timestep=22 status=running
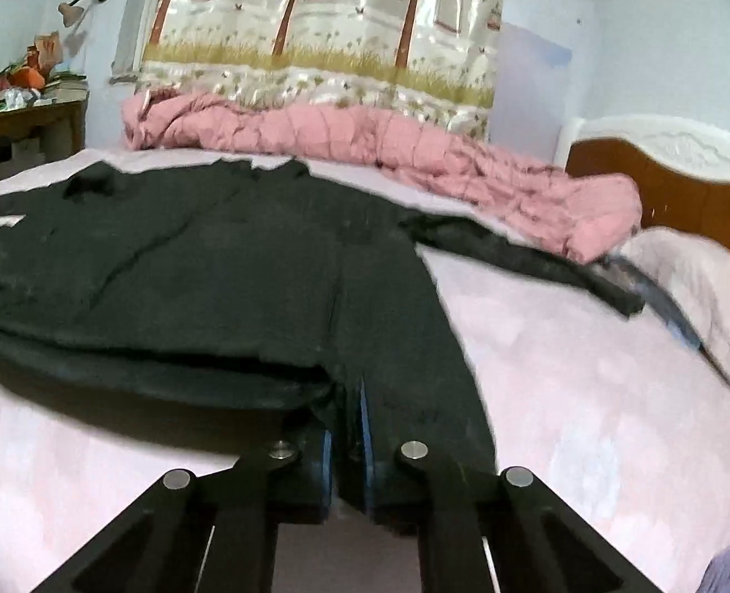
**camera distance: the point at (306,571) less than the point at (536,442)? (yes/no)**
yes

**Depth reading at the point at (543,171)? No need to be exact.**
About 87 cm from the camera.

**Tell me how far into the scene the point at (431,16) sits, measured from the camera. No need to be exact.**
Roughly 102 cm.

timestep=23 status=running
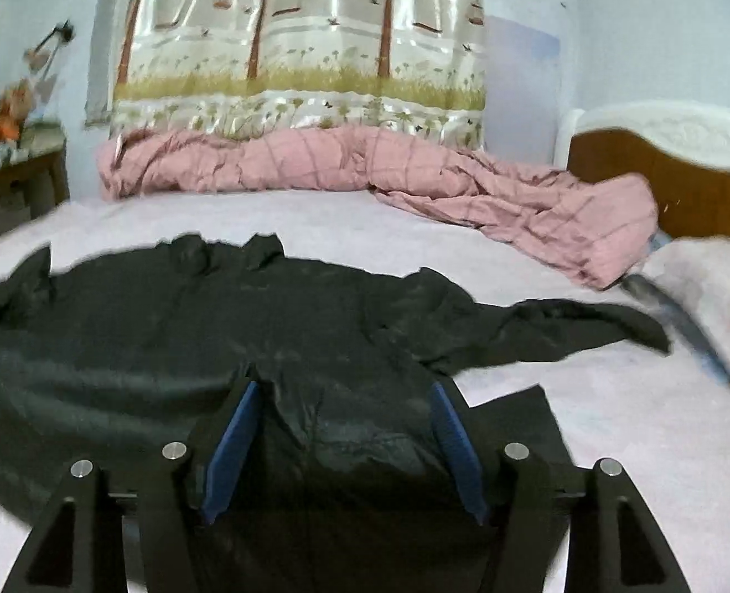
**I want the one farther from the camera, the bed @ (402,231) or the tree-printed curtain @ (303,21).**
I think the tree-printed curtain.

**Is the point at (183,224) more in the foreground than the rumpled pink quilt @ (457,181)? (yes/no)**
yes

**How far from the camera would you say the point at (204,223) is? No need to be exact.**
67 cm or so.

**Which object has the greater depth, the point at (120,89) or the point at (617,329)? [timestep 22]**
Farther: the point at (120,89)

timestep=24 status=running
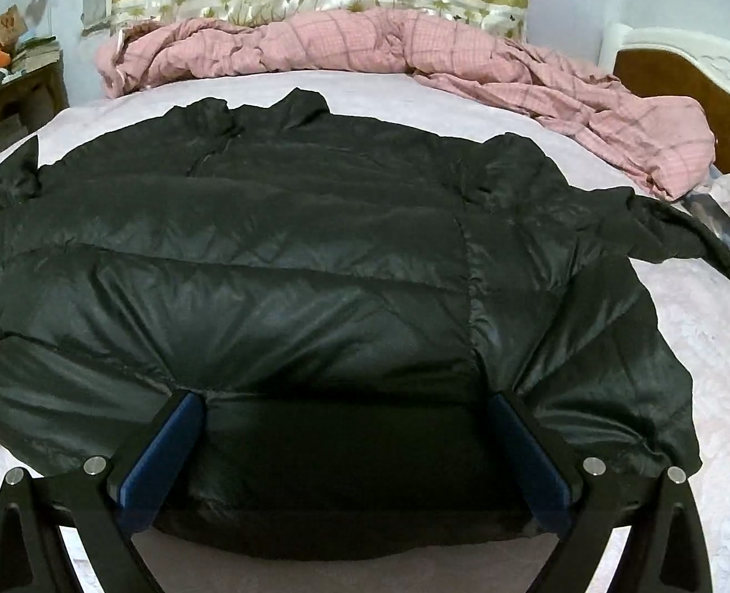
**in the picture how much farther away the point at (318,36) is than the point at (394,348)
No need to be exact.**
Close to 58 cm.

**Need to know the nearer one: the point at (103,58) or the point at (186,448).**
The point at (186,448) is the nearer one.

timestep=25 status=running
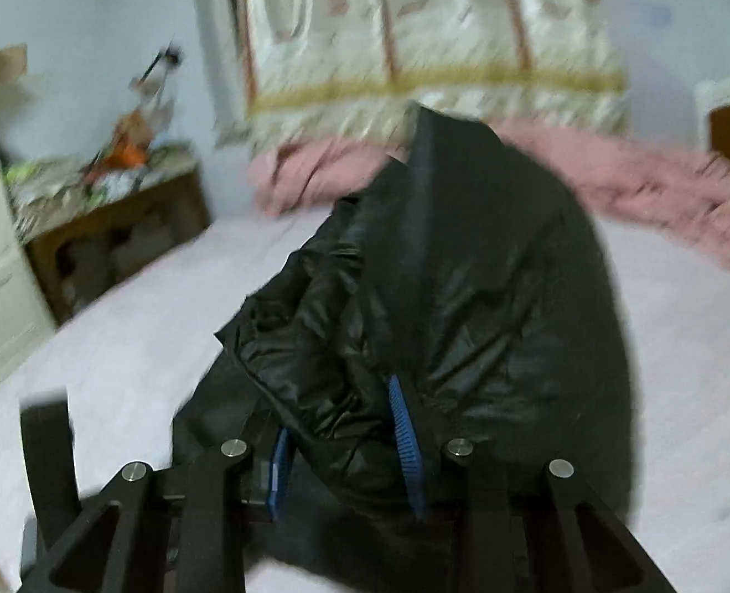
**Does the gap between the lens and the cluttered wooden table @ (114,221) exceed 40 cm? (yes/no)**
yes

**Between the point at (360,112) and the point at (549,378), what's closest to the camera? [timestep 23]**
That's the point at (549,378).

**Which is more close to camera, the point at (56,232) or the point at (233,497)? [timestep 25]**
The point at (233,497) is closer.

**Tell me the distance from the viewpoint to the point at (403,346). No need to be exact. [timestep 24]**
12 cm or so.

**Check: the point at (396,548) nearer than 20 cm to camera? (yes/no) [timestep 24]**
yes

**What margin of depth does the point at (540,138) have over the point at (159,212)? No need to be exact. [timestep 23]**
Looks like 51 cm.

